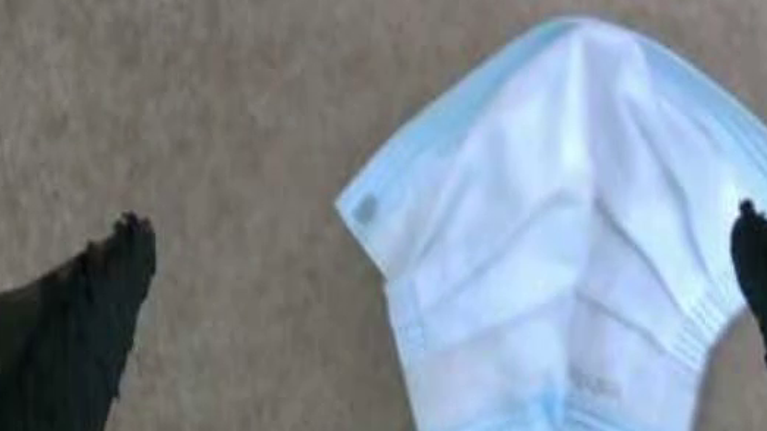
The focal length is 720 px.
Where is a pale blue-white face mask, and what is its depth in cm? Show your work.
Location: (543, 220)
Edge pixels: (357, 177), (705, 359)
Span in the image = √((705 - 357)² + (359 - 177)²) = 393 px
True span ≈ 10.8 cm
Distance from the camera = focal length · true span / span in the image = 720 · 10.8 / 393 = 19.8 cm
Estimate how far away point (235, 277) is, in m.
0.231
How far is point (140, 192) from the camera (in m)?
0.239
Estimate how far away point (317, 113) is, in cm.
22.9
